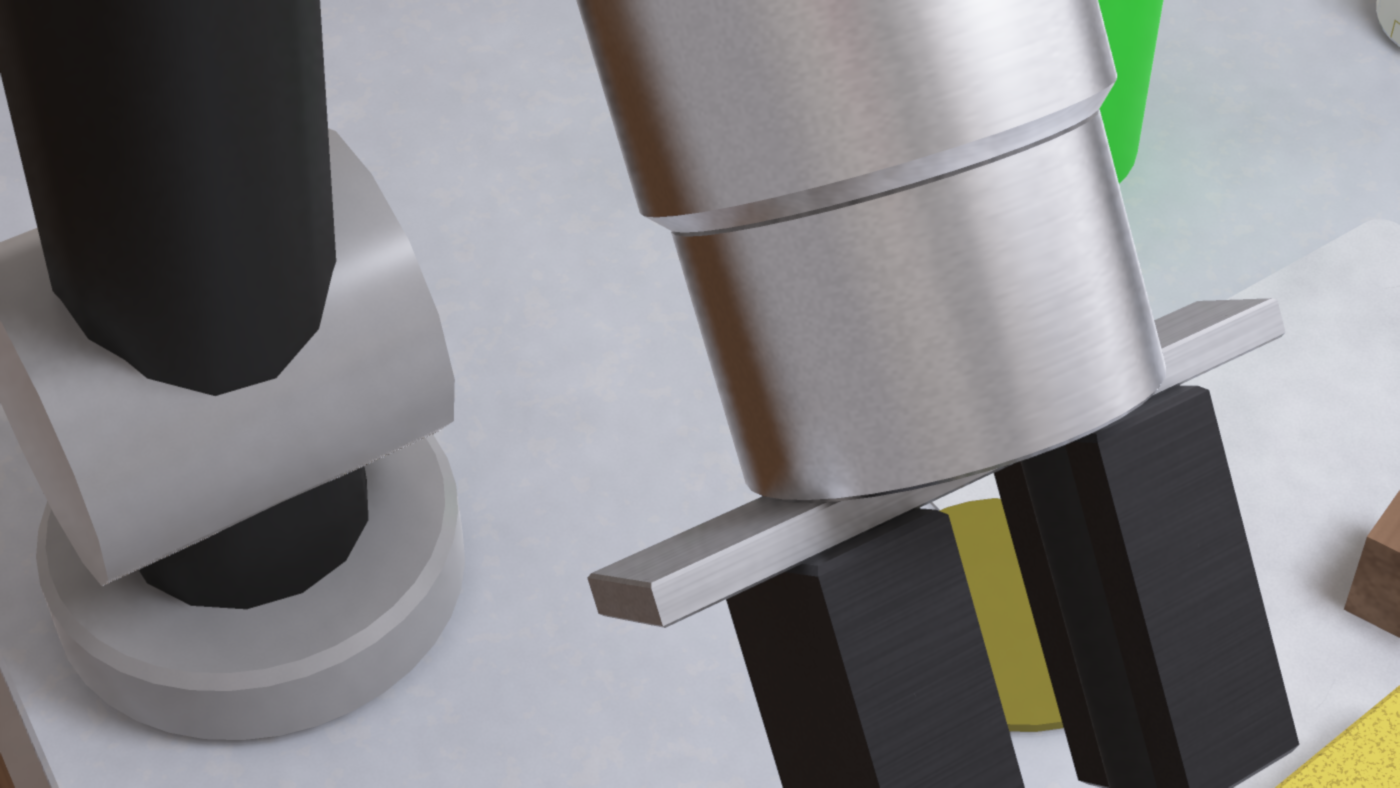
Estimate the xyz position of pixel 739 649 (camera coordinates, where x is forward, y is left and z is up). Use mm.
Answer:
(762, -13, -86)

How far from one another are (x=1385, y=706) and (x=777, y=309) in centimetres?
47.6

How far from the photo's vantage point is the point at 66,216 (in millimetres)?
593

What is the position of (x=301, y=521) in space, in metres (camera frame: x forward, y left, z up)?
(0.715, 0.126, -0.040)

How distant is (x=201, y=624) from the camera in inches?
28.64

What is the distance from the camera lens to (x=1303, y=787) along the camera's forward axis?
0.681 meters

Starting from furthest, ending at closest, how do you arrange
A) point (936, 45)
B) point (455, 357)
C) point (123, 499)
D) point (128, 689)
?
point (455, 357) → point (128, 689) → point (123, 499) → point (936, 45)

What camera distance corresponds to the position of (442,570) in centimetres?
74.7

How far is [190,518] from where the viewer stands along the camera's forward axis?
66.9 centimetres

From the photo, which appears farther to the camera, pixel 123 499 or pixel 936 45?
pixel 123 499

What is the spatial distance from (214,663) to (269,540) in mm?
43

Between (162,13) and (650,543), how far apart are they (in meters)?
0.325

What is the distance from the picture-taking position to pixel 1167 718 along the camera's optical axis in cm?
31.6

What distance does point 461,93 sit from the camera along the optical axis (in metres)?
0.965

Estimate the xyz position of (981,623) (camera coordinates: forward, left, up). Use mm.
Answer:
(761, -95, -77)

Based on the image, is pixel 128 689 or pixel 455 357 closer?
pixel 128 689

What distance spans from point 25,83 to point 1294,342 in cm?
49.6

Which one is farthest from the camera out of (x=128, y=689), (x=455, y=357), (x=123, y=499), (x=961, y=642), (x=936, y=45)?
(x=455, y=357)

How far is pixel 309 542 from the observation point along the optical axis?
724 mm

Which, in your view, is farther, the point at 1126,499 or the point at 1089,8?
the point at 1126,499

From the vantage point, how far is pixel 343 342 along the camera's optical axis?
667mm

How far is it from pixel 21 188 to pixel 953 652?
712 mm

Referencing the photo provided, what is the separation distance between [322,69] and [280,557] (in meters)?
0.189
